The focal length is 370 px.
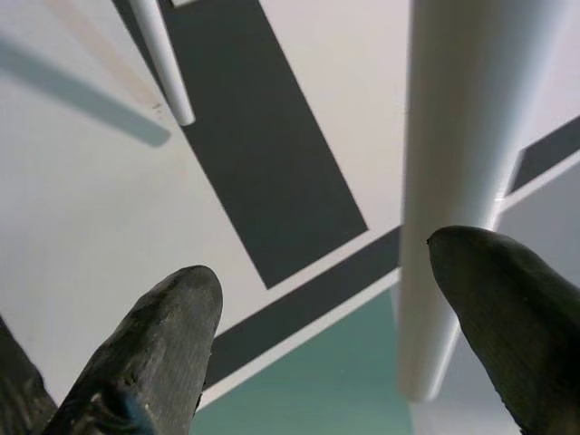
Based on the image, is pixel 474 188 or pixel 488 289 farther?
pixel 474 188

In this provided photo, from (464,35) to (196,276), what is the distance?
0.083 m

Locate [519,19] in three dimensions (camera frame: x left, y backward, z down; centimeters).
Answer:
(-4.7, -7.5, -4.0)

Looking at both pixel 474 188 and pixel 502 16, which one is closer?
pixel 502 16

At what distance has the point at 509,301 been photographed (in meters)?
0.067

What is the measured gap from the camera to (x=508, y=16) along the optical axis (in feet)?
0.246

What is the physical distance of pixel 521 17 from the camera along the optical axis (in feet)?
0.245

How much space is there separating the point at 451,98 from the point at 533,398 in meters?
0.068

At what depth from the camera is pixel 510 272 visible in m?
0.069

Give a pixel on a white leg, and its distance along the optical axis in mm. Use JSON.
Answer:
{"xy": [459, 182], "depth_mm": 107}

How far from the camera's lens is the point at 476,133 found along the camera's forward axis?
0.315 ft

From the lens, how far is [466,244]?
84mm

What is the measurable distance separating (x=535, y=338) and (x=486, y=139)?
0.175 ft

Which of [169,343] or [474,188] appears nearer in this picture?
[169,343]

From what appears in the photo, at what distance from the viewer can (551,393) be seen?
0.207 ft

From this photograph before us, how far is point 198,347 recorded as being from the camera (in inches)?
3.41

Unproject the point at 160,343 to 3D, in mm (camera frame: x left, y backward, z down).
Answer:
(23, -66, 24)
